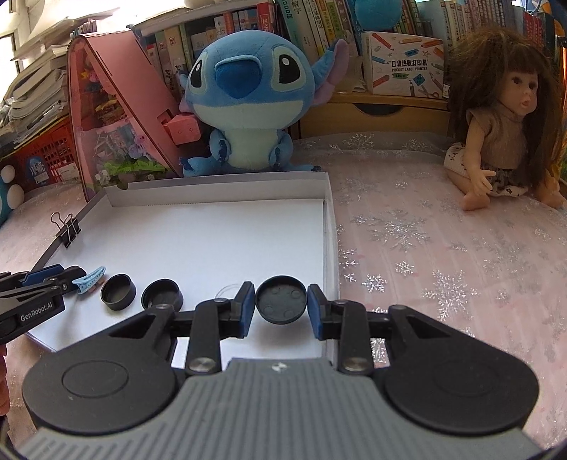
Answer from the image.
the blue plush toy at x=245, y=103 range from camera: 24.1cm.
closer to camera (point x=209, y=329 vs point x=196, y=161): Point x=209, y=329.
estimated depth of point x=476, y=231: 21.9cm.
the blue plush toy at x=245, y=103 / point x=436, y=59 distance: 29.2cm.
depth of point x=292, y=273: 20.9cm.
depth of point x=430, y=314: 16.5cm.
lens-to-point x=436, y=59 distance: 27.9cm.
